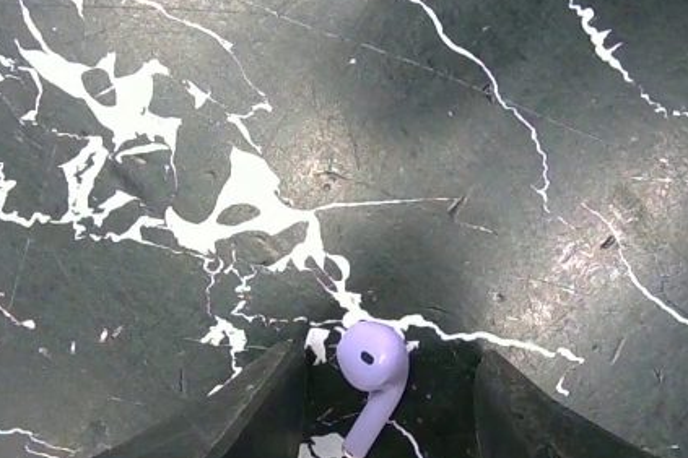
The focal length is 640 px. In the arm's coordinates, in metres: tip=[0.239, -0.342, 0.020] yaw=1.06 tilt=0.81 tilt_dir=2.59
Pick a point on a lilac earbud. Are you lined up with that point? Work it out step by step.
Lilac earbud: pixel (371, 351)
Spot straight below the gripper: (387, 359)
Gap right in the image: about -0.004 m
Gap up in the image: about 0.003 m
Image right, in the arm's axes = (cos(yaw), sin(yaw)) = (cos(1.06), sin(1.06)) = (0.489, 0.872)
Image up, in the arm's axes = (-sin(yaw), cos(yaw)) = (-0.872, 0.489)
Move = gap right * image right + gap up * image up = -0.004 * (0.489, 0.872) + 0.003 * (-0.872, 0.489) = (-0.005, -0.002) m
Target = tip + move = (0.239, -0.342) + (-0.005, -0.002) = (0.234, -0.344) m
Length of the move = sqrt((-0.005)^2 + (-0.002)^2) = 0.005 m
Lined up (within 0.02 m)? 0.005 < 0.02, so yes
